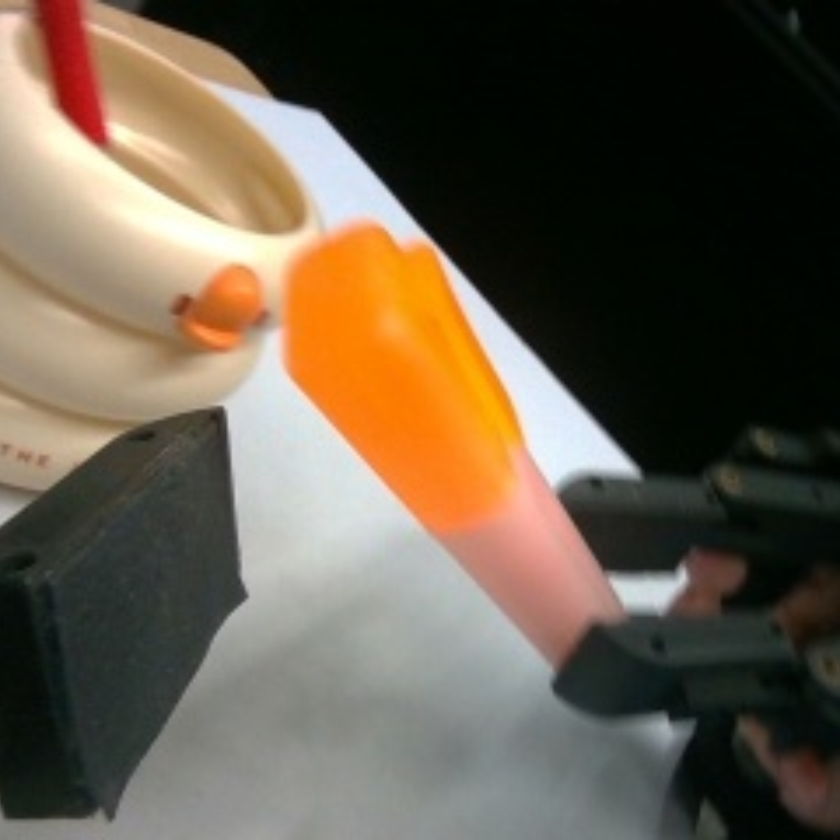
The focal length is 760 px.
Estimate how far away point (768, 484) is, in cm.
18.0
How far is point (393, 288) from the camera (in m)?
0.088
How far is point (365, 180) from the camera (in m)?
0.584
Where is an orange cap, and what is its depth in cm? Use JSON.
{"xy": [390, 358], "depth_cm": 8.9}
